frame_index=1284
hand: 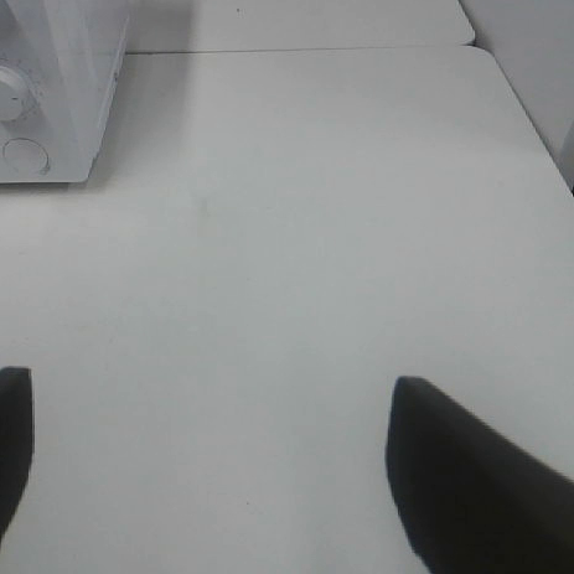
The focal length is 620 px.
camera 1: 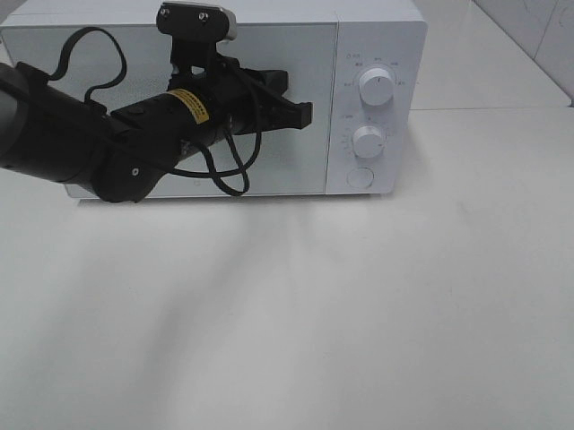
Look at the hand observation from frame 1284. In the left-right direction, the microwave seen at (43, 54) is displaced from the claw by 0.116 meters left.
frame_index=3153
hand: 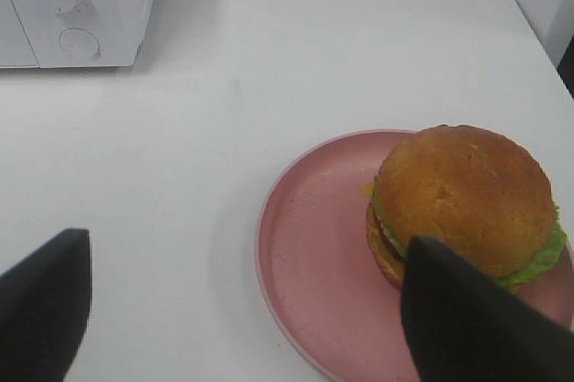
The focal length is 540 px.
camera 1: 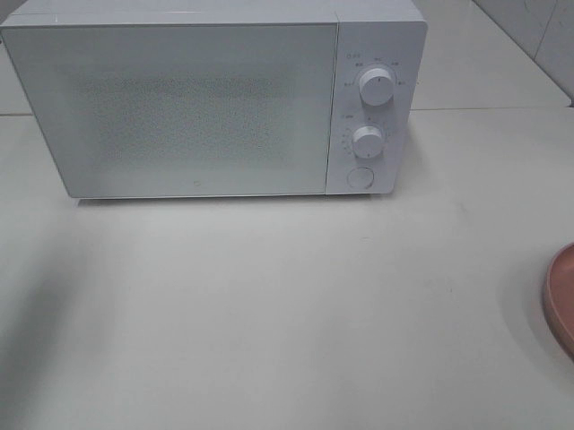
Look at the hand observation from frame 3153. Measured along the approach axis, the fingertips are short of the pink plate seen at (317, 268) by 0.213 meters.
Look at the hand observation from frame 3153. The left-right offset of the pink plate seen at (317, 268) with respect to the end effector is 0.049 meters right.
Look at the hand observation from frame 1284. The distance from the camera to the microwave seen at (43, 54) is 0.444 meters.
